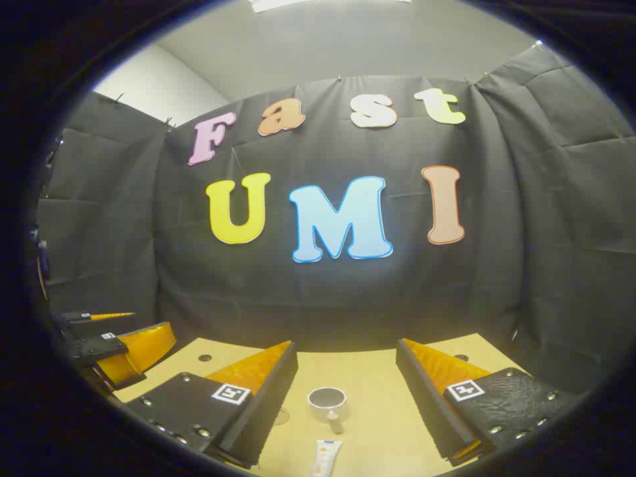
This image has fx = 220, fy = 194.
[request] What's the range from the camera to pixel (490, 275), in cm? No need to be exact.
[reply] 60 cm
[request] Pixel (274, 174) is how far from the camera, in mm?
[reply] 809 mm
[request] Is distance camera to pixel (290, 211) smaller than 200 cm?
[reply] yes
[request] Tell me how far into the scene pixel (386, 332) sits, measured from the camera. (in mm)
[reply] 646 mm
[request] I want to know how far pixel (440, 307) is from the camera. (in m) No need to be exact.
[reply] 0.63 m
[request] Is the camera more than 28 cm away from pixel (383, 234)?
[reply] yes
